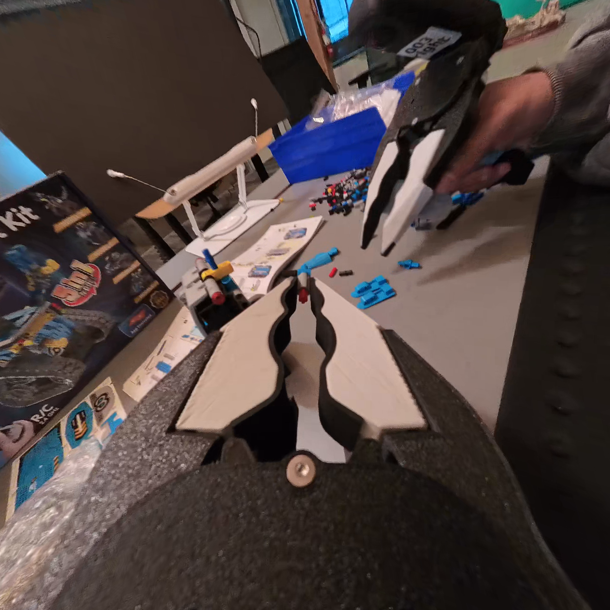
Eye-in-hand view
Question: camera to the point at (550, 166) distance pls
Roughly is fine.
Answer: The point at (550, 166) sits about 29 cm away.

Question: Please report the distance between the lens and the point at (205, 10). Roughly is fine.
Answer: Its depth is about 47 cm.

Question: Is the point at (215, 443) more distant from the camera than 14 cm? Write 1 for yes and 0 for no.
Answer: 0

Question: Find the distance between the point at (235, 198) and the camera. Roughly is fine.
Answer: It's about 315 cm away.

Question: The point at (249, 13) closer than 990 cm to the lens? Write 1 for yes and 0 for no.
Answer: 1

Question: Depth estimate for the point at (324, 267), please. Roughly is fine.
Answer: It's about 34 cm away.

